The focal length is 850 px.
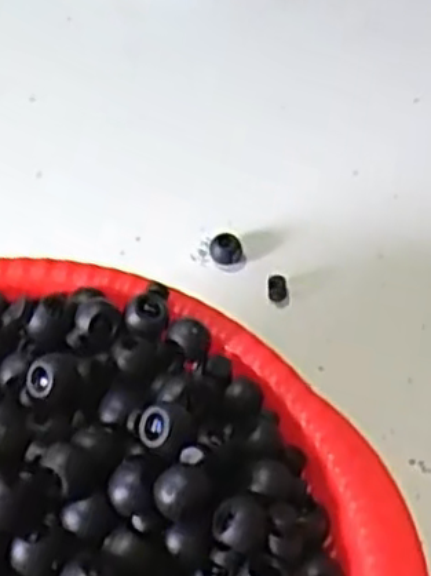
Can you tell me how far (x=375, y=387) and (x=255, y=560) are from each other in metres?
0.153

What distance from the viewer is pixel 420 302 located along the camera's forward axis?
41.1 centimetres

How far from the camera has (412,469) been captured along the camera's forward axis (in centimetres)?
36.1

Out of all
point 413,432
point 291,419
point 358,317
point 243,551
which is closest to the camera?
point 243,551

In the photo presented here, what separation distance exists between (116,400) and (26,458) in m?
0.033

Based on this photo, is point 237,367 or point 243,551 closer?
point 243,551

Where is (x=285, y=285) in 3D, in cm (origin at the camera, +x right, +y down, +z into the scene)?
(3.4, -0.1, 41.3)

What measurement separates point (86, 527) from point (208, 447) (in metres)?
0.042

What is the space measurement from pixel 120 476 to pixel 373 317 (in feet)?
0.623

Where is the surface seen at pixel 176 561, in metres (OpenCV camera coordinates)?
(-0.011, 0.078, 0.252)

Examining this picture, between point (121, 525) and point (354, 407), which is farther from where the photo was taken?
point (354, 407)

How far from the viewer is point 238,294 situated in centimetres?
41.4

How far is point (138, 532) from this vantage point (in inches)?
9.79

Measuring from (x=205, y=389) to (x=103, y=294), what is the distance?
0.055 m

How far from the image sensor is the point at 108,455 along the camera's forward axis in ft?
0.842

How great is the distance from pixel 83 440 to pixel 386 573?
0.093 m

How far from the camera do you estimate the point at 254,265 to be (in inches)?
16.56

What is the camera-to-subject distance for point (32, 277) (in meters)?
0.308

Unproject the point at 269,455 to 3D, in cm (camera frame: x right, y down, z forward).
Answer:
(1.6, 5.0, 26.5)

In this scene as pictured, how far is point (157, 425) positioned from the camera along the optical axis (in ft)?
0.847

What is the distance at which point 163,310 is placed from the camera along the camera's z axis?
290 millimetres

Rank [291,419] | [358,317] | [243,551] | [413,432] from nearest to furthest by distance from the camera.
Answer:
[243,551]
[291,419]
[413,432]
[358,317]

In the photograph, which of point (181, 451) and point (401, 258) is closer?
point (181, 451)
